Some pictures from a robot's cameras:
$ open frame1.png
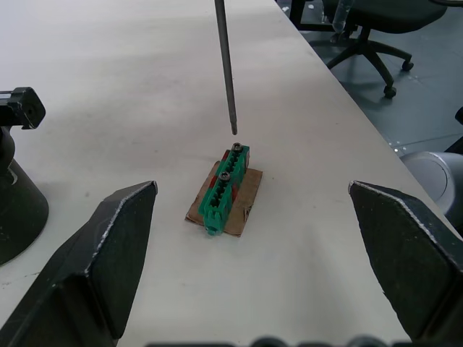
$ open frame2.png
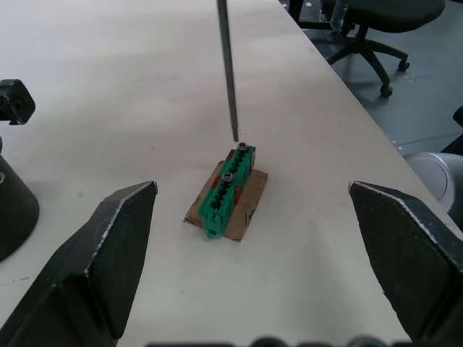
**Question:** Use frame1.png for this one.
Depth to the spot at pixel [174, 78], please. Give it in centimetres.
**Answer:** 23

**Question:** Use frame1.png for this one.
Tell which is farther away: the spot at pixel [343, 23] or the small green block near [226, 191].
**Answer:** spot at pixel [343, 23]

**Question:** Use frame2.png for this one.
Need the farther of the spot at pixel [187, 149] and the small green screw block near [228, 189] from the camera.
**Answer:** spot at pixel [187, 149]

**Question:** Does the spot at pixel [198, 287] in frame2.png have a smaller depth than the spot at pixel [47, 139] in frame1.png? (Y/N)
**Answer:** Y.

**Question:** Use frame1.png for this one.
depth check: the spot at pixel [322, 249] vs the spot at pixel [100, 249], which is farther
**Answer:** spot at pixel [322, 249]

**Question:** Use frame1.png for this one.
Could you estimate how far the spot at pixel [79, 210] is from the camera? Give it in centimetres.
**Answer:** 14

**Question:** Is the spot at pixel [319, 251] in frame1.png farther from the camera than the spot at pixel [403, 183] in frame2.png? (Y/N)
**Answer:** N.

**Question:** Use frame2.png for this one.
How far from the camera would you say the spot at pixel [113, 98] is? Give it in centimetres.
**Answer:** 20

